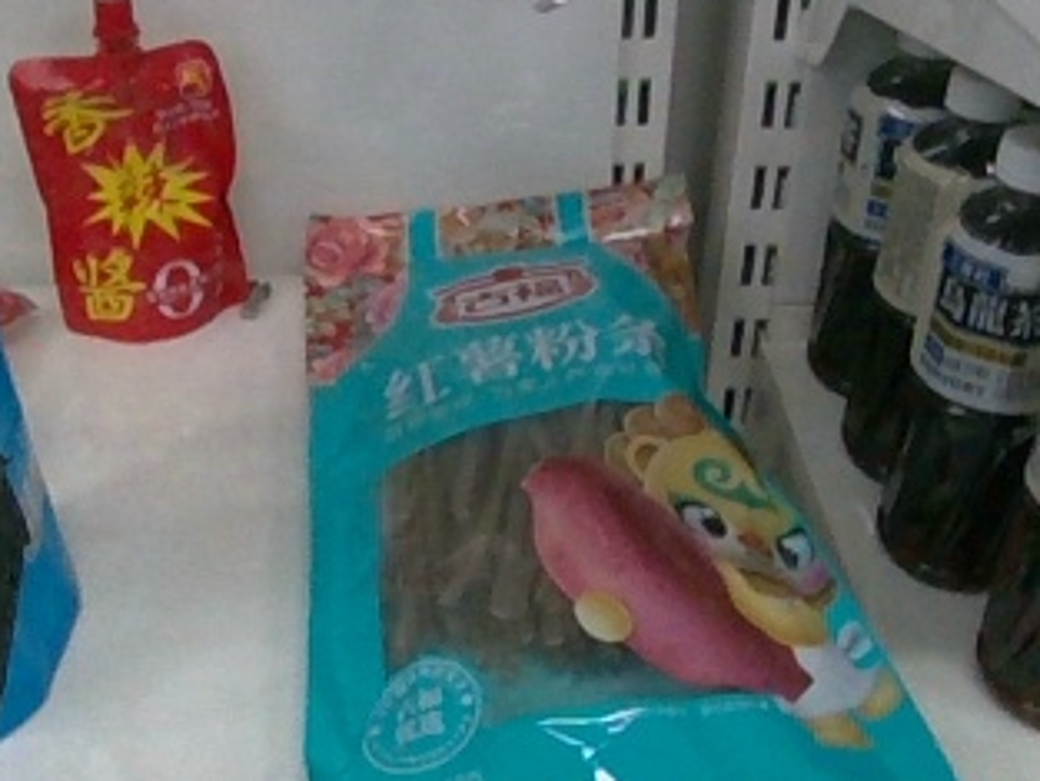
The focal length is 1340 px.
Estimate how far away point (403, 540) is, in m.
0.512
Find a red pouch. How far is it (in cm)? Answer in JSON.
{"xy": [127, 124], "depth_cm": 62.6}
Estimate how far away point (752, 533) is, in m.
0.493
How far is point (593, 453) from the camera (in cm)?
51.5
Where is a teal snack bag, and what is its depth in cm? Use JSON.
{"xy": [593, 656], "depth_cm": 43.6}
